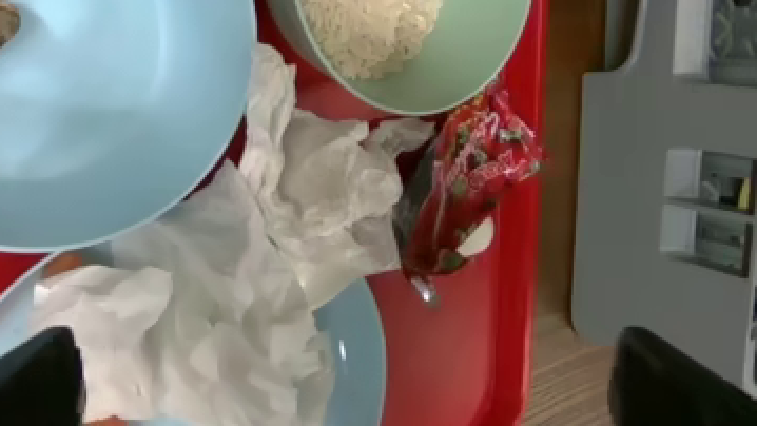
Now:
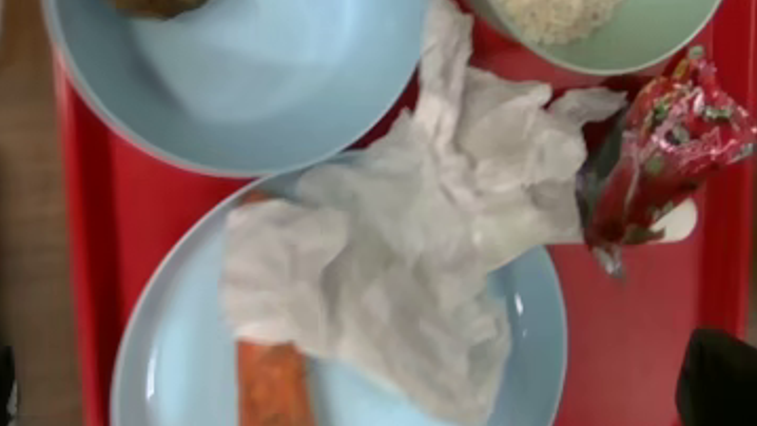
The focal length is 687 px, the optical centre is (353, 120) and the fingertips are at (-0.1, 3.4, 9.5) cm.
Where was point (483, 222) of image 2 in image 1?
[309, 267]
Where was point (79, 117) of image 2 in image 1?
out of view
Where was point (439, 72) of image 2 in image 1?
[266, 126]
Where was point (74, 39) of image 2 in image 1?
out of view
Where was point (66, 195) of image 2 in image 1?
out of view
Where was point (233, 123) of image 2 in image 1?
[38, 179]
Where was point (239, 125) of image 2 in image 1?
[46, 181]
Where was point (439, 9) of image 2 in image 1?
[265, 61]
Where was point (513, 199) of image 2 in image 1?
[337, 241]
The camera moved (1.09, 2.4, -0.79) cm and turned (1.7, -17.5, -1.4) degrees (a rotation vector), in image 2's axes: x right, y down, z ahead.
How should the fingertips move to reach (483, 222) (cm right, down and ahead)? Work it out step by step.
Same point in image 1: (309, 267)
Lens distortion: small
With the camera's turn undone = (309, 267) rotated by (-1.7, 17.5, 1.4) degrees = (519, 294)
Disparity in y = 294 - 222 = 72 px
Pixels from centre = 294 - 120 = 174 px
Depth = (focal length × move down - pixels from centre × move ahead) / disparity = (687 × 2.4 - 174 × (-0.79)) / 72 = (1648.8 - (-137.46)) / 72 = 1786.26 / 72 = 24.8 cm
Right of the camera = (x - centre x) × depth / focal length = (483 - 353) × 24.8 / 687 = 4.7 cm
Down from the camera = (y - centre y) × depth / focal length = (222 - 120) × 24.8 / 687 = 3.7 cm
From the fingertips = (right, down, depth) - fingertips = (4.7, 3.7, 24.8) - (-0.1, 3.4, 9.5) = (4.8, 0.3, 15.3) cm
Between the fingers? no
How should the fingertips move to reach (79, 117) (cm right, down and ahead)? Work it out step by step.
Same point in image 1: out of view, so can't triangulate
Depth by eye ≈ 23.6 cm
Right of the camera = (x - centre x) × depth / focal length = (79 - 353) × 23.6 / 687 = -9.4 cm
Down from the camera = (y - centre y) × depth / focal length = (117 - 120) × 23.6 / 687 = -0.1 cm
From the fingertips = (right, down, depth) - fingertips = (-9.4, -0.1, 23.6) - (-0.1, 3.4, 9.5) = (-9.3, -3.5, 14.1) cm
Between the fingers? no
